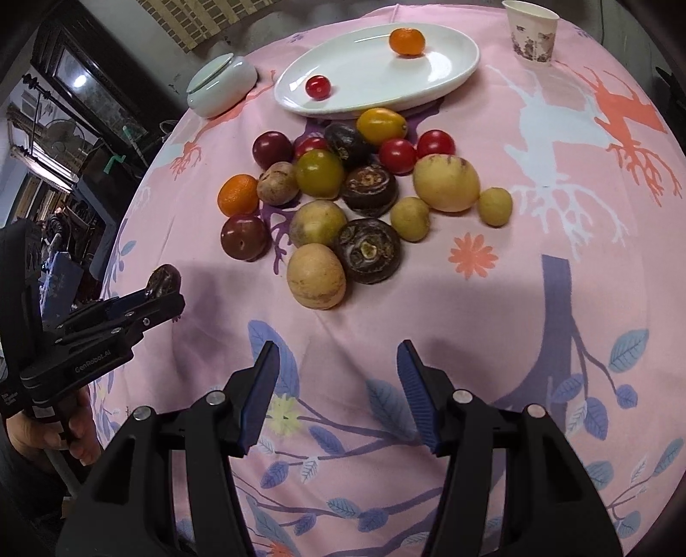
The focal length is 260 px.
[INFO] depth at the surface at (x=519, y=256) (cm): 14.3
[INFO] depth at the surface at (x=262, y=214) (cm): 22.9
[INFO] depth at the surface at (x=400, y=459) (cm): 13.2
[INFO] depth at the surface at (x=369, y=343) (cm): 16.3
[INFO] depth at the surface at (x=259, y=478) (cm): 15.4
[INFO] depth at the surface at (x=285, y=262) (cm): 20.0
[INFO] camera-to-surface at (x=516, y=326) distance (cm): 13.2
